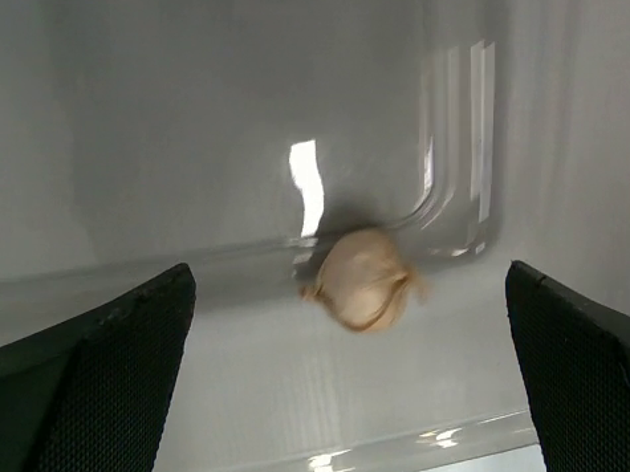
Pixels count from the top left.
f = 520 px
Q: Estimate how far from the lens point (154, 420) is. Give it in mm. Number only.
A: 126
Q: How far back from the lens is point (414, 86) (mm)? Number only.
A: 226
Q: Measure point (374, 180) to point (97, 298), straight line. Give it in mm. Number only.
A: 144
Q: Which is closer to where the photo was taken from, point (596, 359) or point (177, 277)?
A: point (596, 359)
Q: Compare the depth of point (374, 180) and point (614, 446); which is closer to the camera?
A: point (614, 446)
